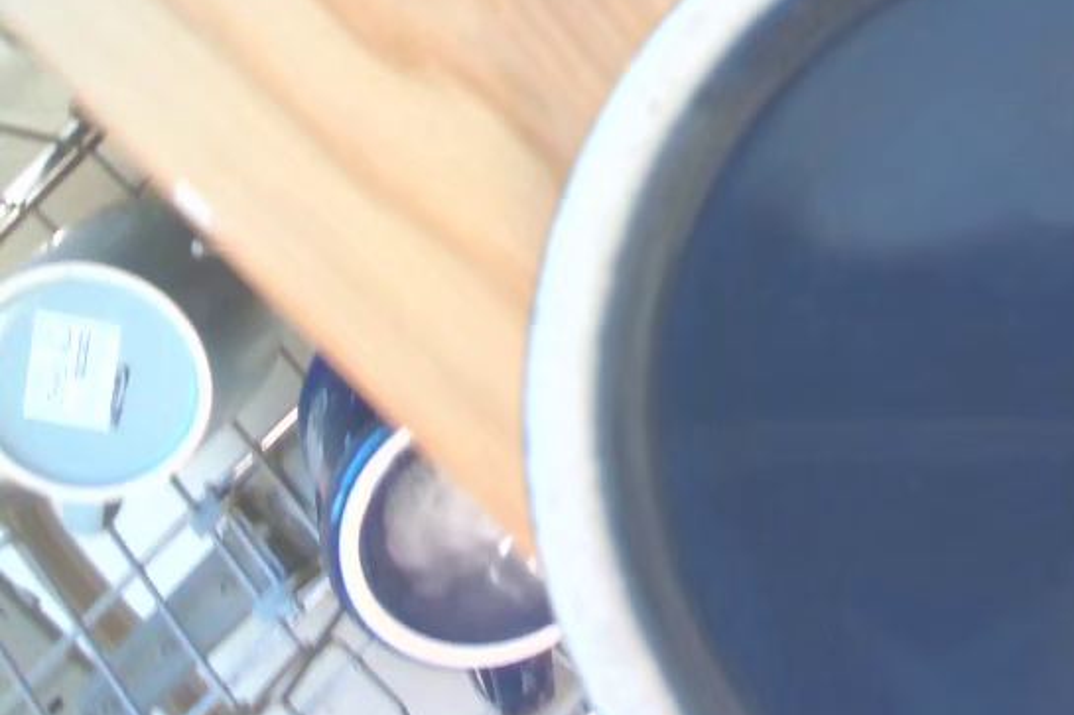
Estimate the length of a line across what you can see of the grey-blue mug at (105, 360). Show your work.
Real span: about 7.5 cm
Edges: (19, 270), (192, 450)
Apparent span = sqrt((192 - 19)^2 + (450 - 270)^2) = 250 px
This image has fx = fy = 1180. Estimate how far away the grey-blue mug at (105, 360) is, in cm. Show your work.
Depth = focal length * real span / apparent span = 1180 * 7.5 / 250 = 35.4 cm
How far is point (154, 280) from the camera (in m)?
0.365
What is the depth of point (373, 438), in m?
0.325
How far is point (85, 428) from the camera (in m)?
0.376
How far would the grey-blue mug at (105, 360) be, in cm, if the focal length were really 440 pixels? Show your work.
Depth = focal length * real span / apparent span = 440 * 7.5 / 250 = 13.2 cm
